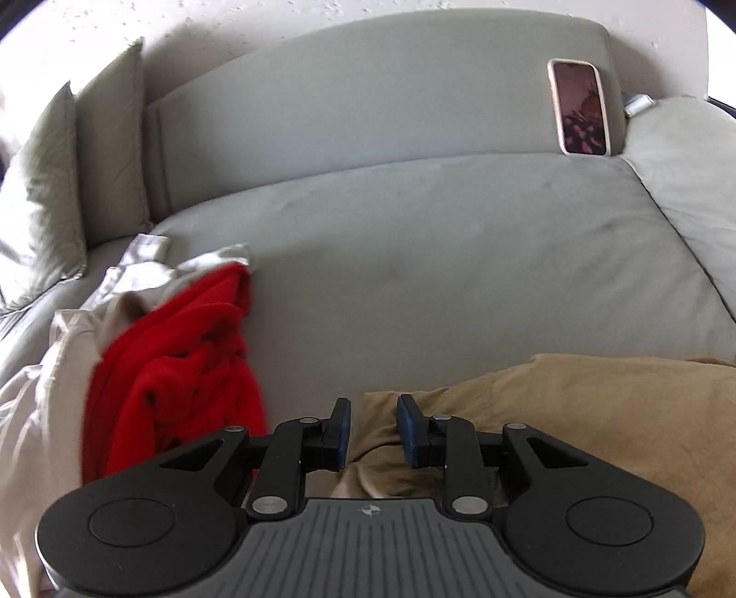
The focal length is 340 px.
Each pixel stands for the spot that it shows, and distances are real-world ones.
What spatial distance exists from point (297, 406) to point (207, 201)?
496 millimetres

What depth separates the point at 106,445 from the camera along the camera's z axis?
4.68 inches

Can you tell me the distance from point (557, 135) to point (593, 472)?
52.0 cm

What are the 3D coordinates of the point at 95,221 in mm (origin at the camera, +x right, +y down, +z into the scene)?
(-596, -226, 530)

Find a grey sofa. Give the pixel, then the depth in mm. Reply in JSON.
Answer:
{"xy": [461, 257], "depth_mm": 274}

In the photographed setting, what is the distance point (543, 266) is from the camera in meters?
0.248

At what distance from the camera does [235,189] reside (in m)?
0.569

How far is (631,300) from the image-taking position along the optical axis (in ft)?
0.669

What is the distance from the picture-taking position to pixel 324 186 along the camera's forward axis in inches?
16.99

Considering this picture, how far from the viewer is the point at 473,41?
0.372 metres

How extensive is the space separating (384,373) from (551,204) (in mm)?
258

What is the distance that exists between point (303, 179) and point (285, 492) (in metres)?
0.492

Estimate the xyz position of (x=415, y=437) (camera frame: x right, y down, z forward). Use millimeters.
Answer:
(14, 35, 103)

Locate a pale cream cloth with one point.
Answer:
(55,367)

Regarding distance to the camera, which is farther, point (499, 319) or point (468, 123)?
point (468, 123)

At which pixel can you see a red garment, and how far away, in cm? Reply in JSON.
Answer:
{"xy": [183, 376], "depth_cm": 14.6}

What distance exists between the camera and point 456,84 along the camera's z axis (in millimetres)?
413

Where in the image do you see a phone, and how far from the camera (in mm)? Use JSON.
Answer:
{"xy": [579, 108], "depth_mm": 364}

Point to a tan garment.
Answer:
(598, 413)

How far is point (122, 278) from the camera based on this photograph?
0.367 meters

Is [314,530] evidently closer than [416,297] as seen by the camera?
Yes

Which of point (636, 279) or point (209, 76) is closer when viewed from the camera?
point (636, 279)
